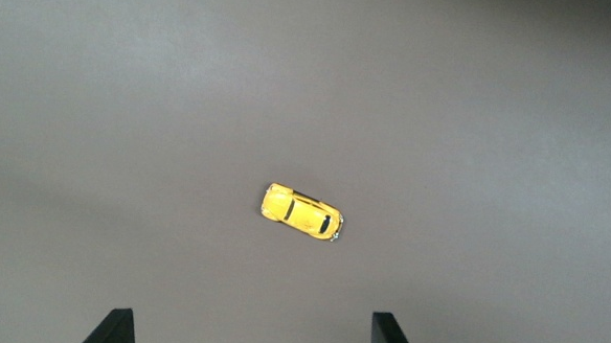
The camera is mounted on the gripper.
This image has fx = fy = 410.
Prompt: What's the left-right separation from the fingertips to the yellow beetle car in centimetres?
Response: right 1.8 cm

Prompt: how far forward must the claw go to be level with the yellow beetle car
(Unit: centimetres)
Response: 36.0 cm

